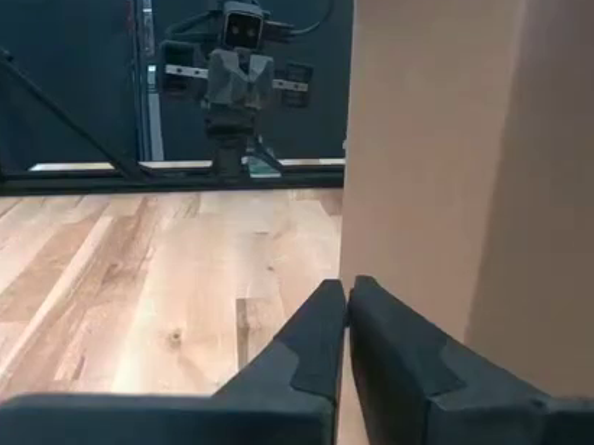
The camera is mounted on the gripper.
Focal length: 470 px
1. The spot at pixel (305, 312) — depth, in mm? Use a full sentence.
Seen from the camera, the spot at pixel (305, 312) lies at a depth of 85 millimeters.
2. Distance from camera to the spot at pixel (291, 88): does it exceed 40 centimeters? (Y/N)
Y
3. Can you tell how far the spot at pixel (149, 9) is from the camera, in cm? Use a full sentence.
The distance from the camera to the spot at pixel (149, 9) is 71.7 centimeters.
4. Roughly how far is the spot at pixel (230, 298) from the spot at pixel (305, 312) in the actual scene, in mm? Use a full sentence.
As the crow flies, the spot at pixel (230, 298) to the spot at pixel (305, 312) is 368 millimeters.
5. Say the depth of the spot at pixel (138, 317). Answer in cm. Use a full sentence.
The range from the camera to the spot at pixel (138, 317) is 41.2 centimeters.
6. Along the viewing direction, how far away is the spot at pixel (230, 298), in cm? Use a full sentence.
From the viewpoint of this photo, the spot at pixel (230, 298) is 44.3 centimeters away.
